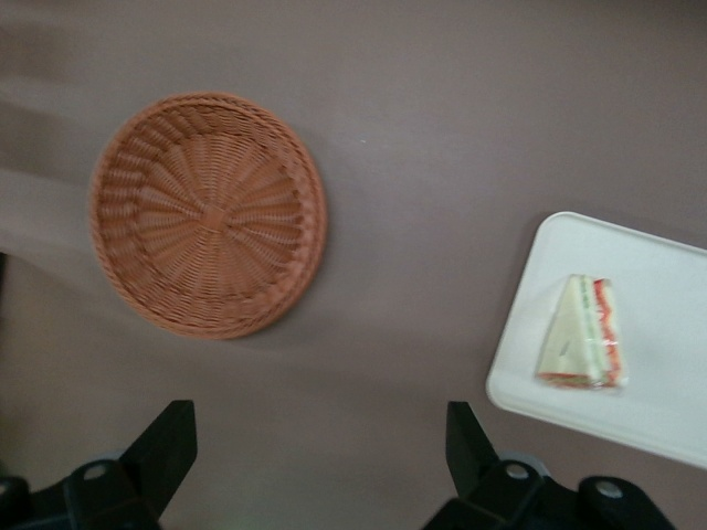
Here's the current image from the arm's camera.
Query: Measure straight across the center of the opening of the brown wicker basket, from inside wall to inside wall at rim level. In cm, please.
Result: 27.4
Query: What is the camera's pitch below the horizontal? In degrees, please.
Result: 83
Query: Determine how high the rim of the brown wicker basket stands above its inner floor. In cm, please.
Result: 4.2
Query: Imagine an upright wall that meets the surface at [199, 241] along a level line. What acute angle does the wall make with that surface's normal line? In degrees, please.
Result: 1
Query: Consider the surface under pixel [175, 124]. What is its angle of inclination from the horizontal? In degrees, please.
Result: 60
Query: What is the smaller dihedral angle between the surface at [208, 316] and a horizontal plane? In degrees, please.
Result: 54
